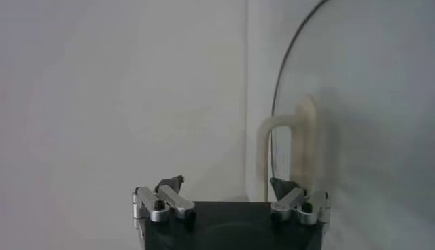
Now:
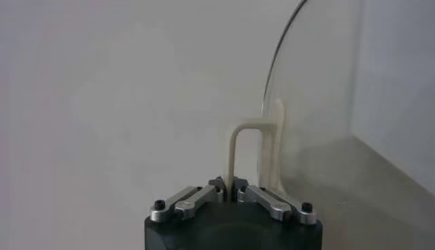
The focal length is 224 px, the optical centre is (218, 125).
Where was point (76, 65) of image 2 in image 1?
out of view
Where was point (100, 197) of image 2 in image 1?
out of view
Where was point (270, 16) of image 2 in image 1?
[145, 74]
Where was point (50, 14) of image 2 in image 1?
out of view
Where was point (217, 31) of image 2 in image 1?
[94, 83]
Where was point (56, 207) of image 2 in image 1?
out of view
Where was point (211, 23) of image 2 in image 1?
[88, 74]
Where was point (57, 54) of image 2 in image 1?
out of view
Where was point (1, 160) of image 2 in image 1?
out of view
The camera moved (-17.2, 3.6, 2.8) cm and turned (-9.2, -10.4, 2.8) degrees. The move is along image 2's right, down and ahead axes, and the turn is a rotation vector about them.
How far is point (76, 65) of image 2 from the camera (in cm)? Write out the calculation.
Same point in image 1: out of view, so can't triangulate
Depth: about 48.3 cm
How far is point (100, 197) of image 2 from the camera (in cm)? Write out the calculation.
Same point in image 1: out of view, so can't triangulate
Depth: about 53.1 cm
